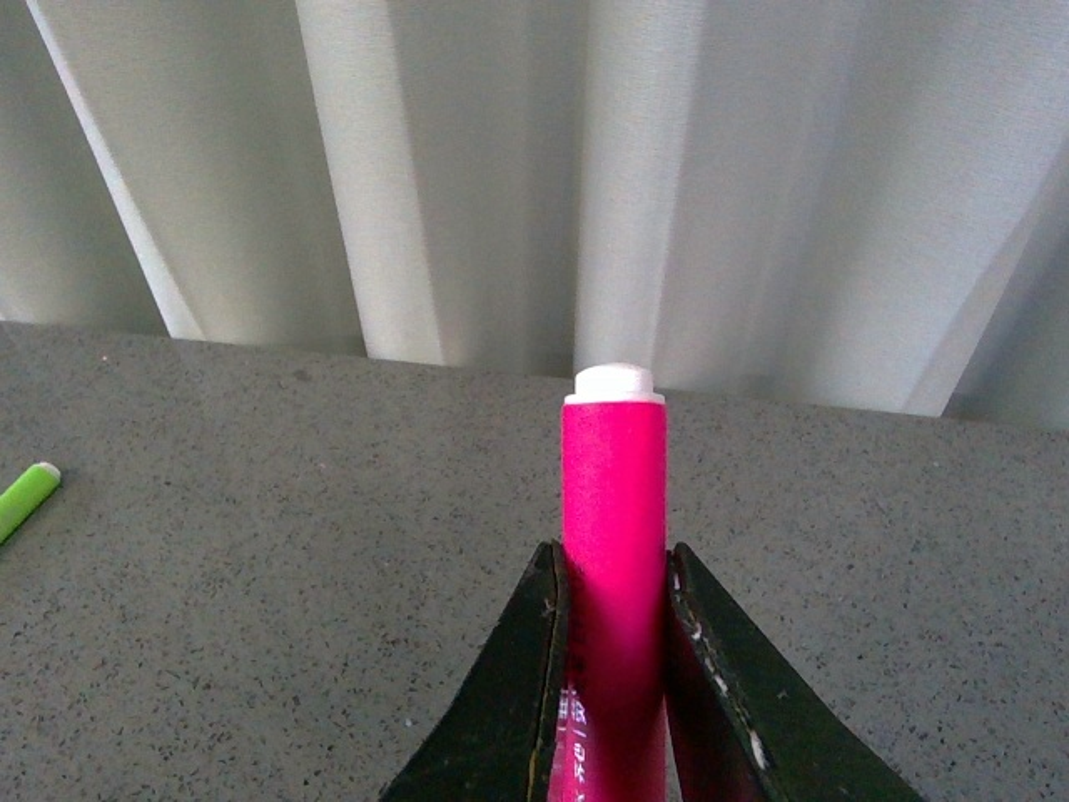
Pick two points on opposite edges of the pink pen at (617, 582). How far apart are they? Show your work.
Physical span: about 1.2 cm
Opposite edges: (570, 582), (663, 583)
Apparent span = sqrt((663 - 570)^2 + (583 - 582)^2) = 93 px
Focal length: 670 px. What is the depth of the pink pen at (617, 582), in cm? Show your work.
Distance from the camera = focal length * physical span / apparent span = 670 * 1.2 / 93 = 8.6 cm
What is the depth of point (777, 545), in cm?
33.0
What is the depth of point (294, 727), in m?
0.27
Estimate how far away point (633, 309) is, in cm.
38.6
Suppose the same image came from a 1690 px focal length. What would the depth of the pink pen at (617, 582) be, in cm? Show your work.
Distance from the camera = focal length * physical span / apparent span = 1690 * 1.2 / 93 = 21.8 cm
